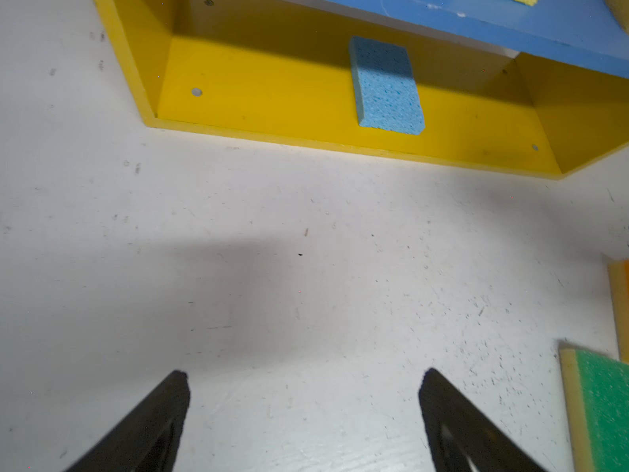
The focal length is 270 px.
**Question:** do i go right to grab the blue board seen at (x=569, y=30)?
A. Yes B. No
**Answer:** A

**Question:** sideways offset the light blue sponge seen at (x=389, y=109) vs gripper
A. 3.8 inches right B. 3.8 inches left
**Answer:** A

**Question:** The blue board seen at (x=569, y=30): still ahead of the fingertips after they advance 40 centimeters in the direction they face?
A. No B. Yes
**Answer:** A

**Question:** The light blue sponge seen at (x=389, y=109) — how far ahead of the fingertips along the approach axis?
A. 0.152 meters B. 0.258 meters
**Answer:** B

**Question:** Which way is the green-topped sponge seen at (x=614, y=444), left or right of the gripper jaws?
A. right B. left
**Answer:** A

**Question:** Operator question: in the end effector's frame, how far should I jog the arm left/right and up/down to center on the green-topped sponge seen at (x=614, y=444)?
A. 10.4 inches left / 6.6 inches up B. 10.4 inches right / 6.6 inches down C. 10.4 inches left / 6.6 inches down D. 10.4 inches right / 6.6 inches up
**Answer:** B

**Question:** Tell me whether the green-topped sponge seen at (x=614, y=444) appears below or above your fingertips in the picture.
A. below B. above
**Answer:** A

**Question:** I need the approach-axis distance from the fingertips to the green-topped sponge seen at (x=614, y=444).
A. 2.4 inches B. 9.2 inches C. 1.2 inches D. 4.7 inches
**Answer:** A

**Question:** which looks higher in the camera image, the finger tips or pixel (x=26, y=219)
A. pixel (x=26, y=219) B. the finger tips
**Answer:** A

